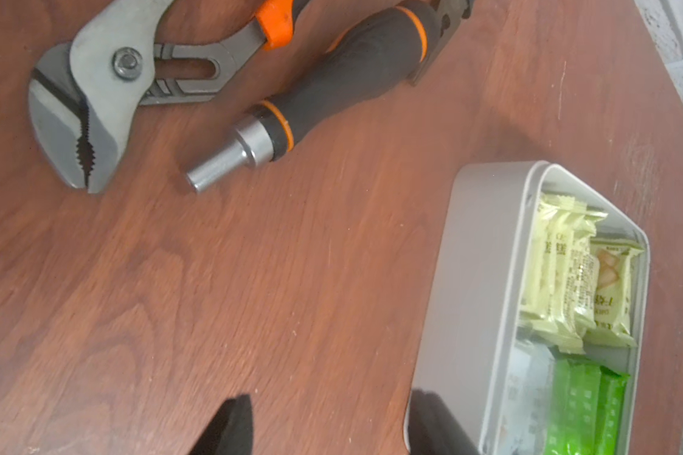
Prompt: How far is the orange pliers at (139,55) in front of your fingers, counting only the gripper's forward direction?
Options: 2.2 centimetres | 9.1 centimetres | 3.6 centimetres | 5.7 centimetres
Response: 9.1 centimetres

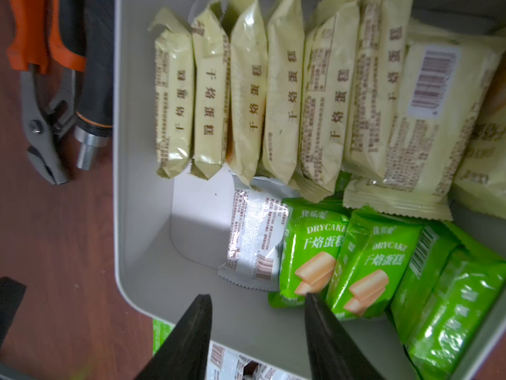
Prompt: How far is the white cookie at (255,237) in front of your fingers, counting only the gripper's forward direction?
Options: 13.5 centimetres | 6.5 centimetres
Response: 6.5 centimetres

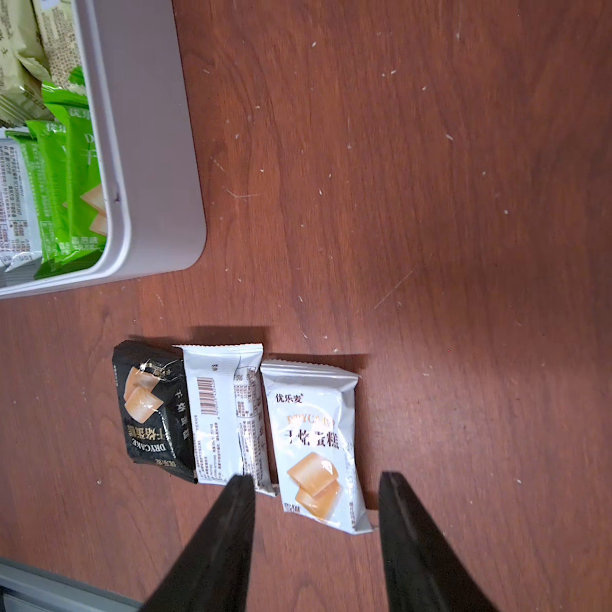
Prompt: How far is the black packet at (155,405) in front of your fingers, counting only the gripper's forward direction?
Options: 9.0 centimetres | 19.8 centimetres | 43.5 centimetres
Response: 9.0 centimetres

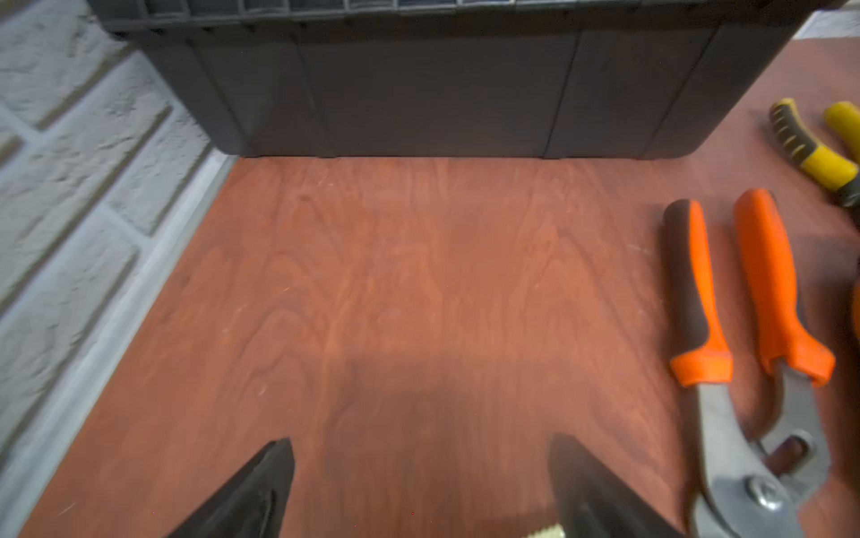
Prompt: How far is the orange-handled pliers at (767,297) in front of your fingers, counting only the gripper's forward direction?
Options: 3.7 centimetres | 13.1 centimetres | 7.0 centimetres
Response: 7.0 centimetres

